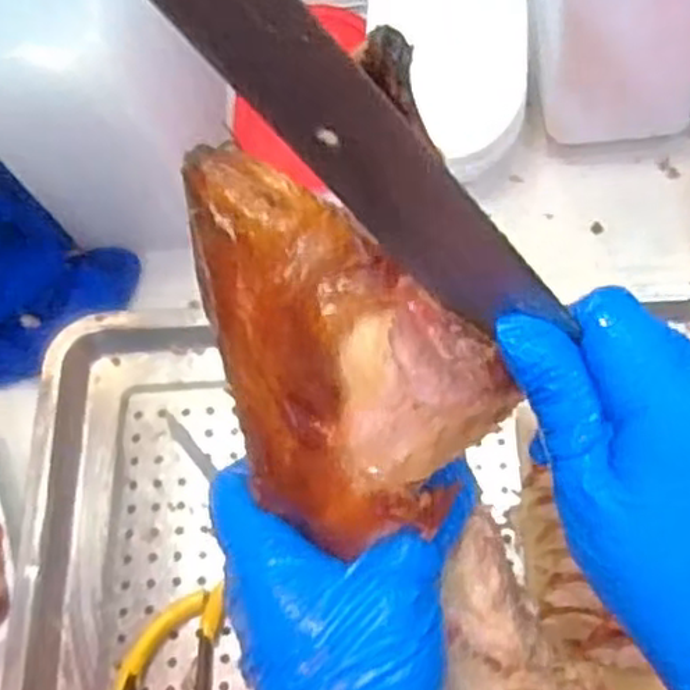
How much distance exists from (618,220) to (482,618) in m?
0.44

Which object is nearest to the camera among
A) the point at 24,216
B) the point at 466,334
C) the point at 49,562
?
the point at 466,334

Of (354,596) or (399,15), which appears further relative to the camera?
(399,15)

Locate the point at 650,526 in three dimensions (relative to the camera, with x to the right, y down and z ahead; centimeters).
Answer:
(8.3, 5.0, 23.4)

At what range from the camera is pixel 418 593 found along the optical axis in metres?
0.28

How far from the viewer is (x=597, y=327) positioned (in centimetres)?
25.0

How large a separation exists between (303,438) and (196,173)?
9.1 cm

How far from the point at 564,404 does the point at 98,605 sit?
0.41 m

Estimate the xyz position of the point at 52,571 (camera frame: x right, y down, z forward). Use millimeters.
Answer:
(-178, 141, 579)

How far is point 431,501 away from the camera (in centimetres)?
28.4

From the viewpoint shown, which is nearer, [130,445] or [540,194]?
[130,445]

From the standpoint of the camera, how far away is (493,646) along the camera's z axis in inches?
12.03

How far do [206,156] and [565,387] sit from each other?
0.446 ft

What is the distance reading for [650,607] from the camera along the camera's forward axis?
24.3 centimetres

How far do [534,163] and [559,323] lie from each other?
18.13 inches

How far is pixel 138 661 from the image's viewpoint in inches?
21.69

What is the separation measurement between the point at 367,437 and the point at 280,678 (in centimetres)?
7.9

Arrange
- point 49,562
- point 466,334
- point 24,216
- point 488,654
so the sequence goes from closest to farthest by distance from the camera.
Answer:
point 466,334 < point 488,654 < point 49,562 < point 24,216

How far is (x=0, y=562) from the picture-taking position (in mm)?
607

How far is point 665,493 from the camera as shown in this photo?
23.3 centimetres

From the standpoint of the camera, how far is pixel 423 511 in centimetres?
28.1

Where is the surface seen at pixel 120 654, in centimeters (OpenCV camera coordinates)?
(-13.4, 19.0, 56.4)
